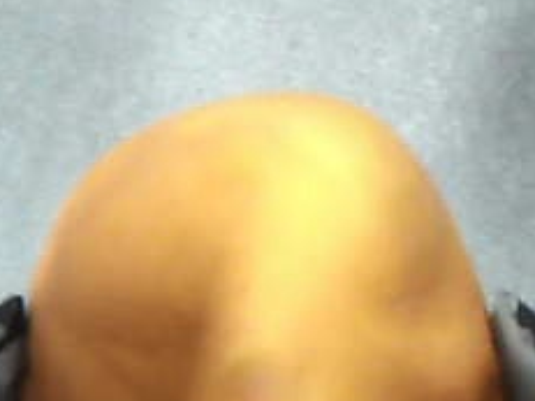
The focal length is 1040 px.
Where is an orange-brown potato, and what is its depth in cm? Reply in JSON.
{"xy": [260, 392], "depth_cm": 9.5}
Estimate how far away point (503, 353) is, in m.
0.120
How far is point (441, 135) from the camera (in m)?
0.302
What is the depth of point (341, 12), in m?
0.312
